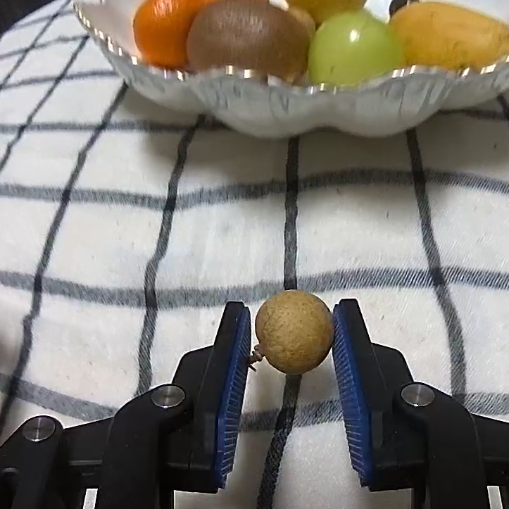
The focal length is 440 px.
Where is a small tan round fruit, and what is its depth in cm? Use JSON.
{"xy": [292, 323], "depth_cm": 10.9}
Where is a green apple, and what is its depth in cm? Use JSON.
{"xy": [355, 46], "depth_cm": 19.1}
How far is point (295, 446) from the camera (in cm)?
13.5
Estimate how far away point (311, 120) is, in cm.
17.4
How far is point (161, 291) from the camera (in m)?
0.176
